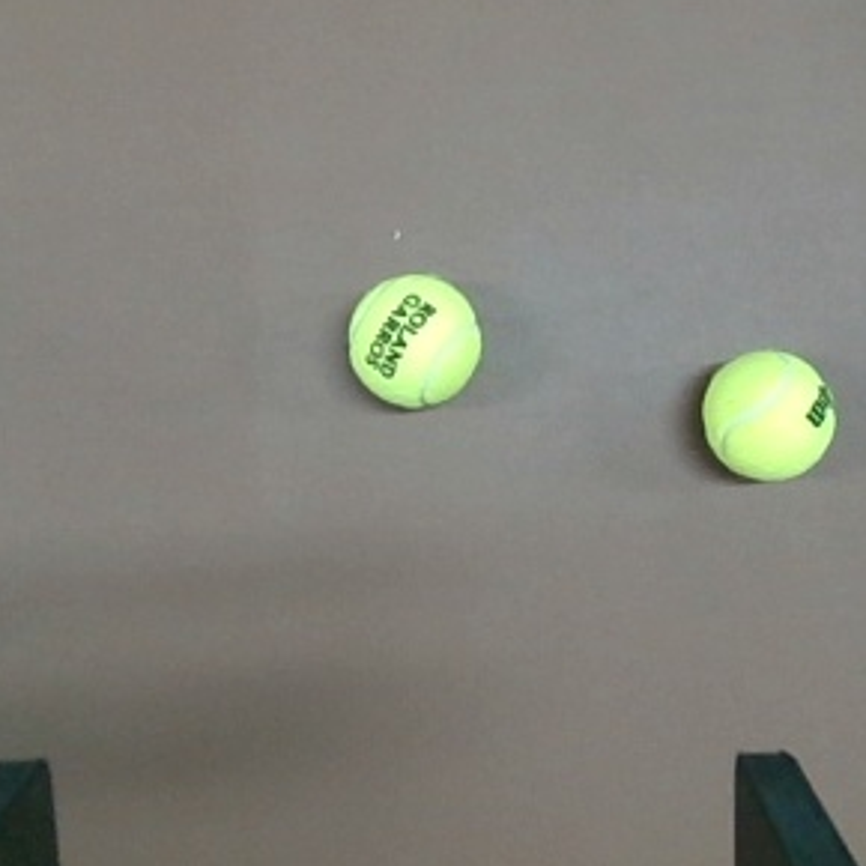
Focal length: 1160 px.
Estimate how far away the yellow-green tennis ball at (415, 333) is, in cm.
58.4
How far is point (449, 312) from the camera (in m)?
0.58
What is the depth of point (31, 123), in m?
0.64
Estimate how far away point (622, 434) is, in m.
0.64
